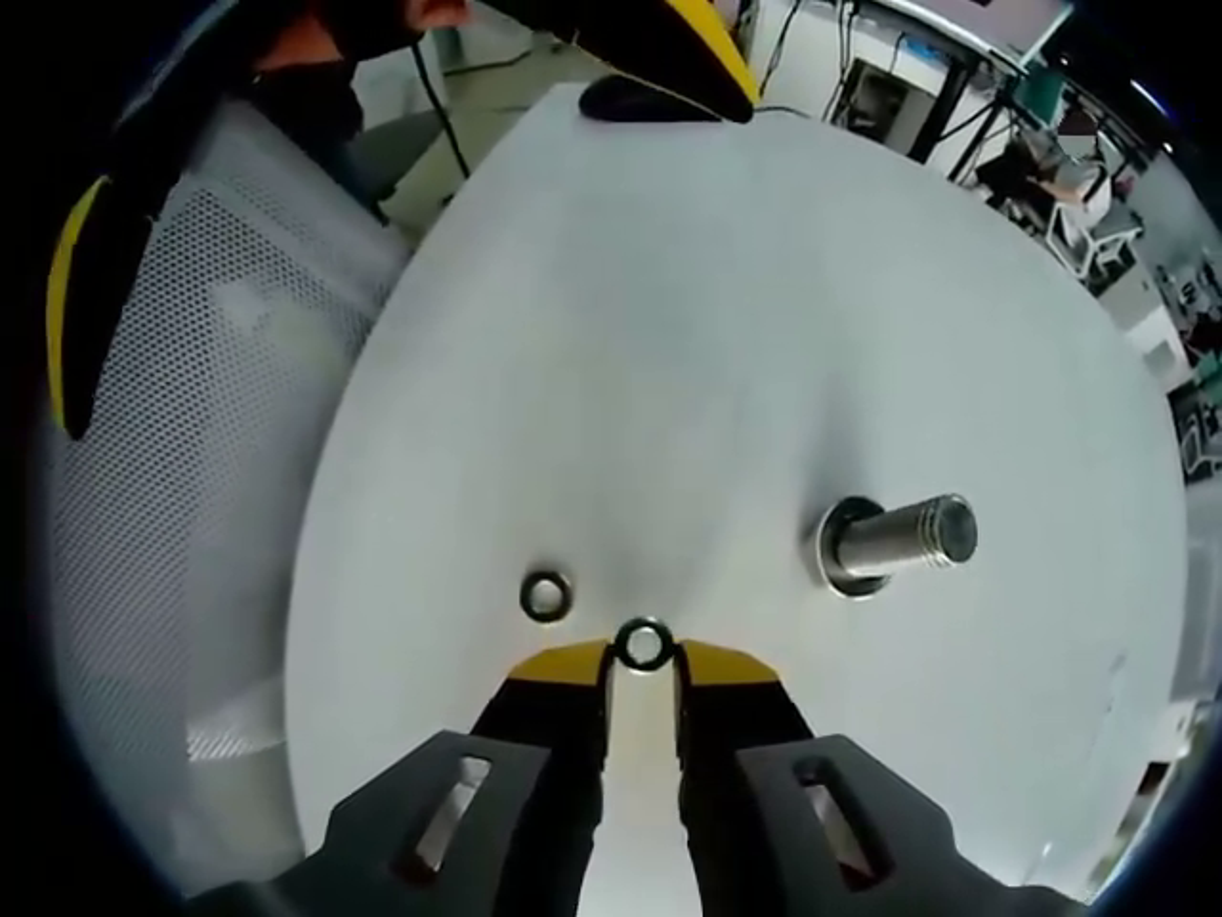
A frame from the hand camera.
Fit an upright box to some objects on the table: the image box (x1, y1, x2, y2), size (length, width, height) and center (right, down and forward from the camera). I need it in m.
silver metal bolt: [804, 495, 978, 598]; [0.034, 0.029, 0.066]; [0.081, 0.027, 0.103] m

